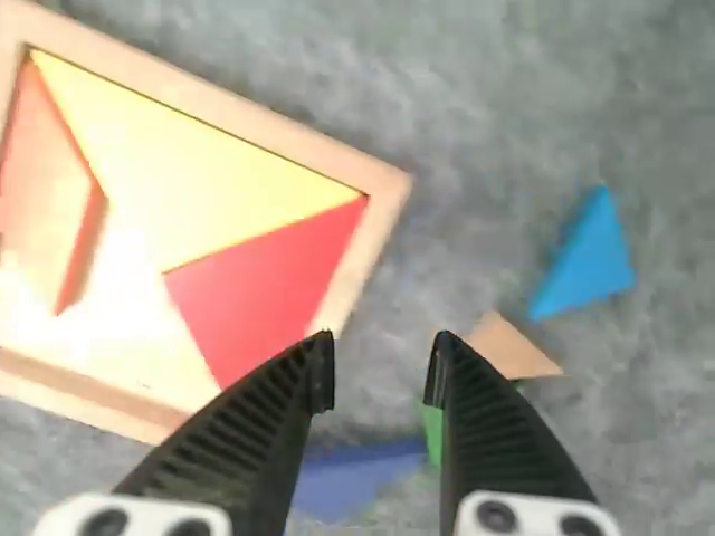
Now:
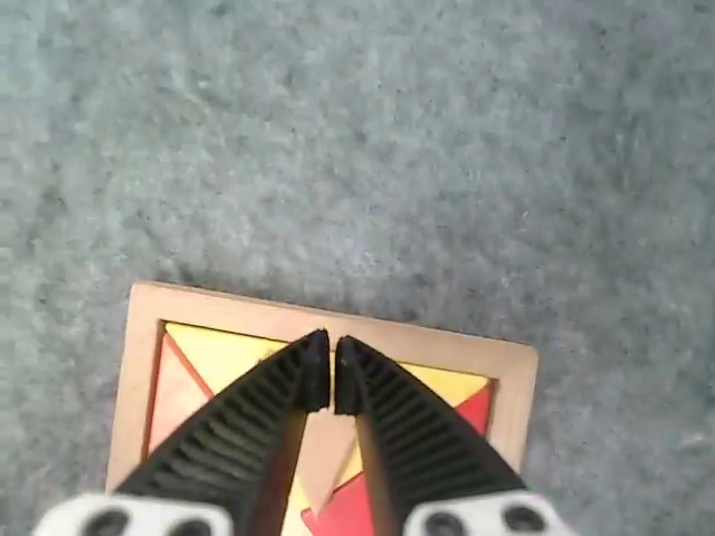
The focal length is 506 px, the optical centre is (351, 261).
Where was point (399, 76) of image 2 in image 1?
out of view
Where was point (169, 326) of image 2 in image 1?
[35, 54]
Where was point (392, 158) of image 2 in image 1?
out of view
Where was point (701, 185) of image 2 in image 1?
[615, 57]
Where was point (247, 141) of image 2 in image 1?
out of view
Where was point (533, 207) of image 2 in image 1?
[455, 31]
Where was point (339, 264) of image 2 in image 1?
[240, 36]
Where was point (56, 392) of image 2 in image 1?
out of view
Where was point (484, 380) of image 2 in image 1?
[357, 194]
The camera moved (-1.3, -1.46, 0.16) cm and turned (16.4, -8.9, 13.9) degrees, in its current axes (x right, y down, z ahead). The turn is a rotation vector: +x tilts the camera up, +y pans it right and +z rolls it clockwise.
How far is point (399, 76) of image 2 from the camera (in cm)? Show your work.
Match in image 1: out of view, so can't triangulate
Depth ≈ 15.3 cm
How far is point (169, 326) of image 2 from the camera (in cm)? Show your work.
Match in image 1: (35, 54)
Lens distortion: small
Without the rotation = (35, 54) rotated by (-16.4, 8.9, -13.9) degrees = (129, 279)
Parallax in y = 279 - 326 = -47 px
Pixels from centre = 279 - 261 = 18 px
Depth = (focal length × move down - pixels from centre × move ahead) / parallax = (506 × (-1.46) - 18 × 0.16) / (-47) = (-738.76 - 2.88) / (-47) = -741.64 / (-47) = 15.8 cm
